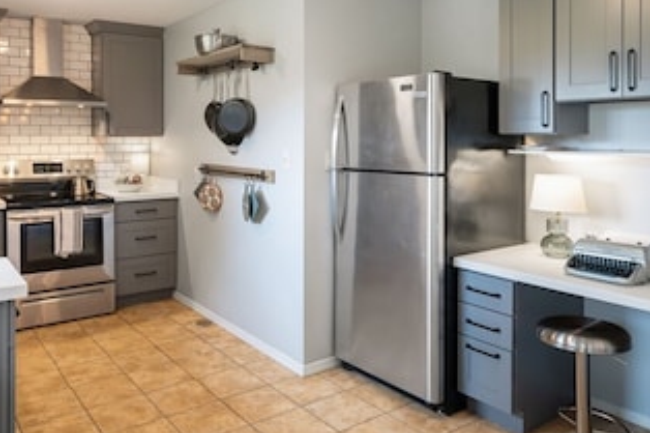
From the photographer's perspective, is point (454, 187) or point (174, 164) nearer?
point (454, 187)

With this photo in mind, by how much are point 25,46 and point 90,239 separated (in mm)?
1774

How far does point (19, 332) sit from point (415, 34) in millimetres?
3528

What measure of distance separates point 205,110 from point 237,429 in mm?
2238

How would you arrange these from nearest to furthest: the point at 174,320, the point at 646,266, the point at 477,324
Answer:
the point at 646,266 → the point at 477,324 → the point at 174,320

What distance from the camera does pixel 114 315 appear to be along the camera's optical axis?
465 centimetres

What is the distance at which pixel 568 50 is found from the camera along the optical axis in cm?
281

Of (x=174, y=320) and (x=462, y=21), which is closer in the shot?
(x=462, y=21)

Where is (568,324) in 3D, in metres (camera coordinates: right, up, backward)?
(1.05, -0.45, -2.71)

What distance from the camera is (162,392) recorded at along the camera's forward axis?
3.37 m

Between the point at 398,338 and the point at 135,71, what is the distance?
3.26 m

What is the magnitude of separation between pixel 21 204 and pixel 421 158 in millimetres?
3029

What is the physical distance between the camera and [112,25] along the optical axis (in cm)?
476

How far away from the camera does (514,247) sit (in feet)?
11.0

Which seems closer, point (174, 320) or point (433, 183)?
point (433, 183)

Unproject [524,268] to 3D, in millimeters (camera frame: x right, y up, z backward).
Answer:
(926, -222, -2857)

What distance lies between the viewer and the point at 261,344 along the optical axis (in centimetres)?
396

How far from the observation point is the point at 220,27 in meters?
4.14

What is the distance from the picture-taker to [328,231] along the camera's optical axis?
3613 mm

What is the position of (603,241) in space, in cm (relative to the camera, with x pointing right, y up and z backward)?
(124, -9, -274)

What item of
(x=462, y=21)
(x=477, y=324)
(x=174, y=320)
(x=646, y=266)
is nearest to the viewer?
(x=646, y=266)

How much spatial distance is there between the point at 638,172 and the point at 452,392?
4.74ft

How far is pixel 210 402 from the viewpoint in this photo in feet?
10.7
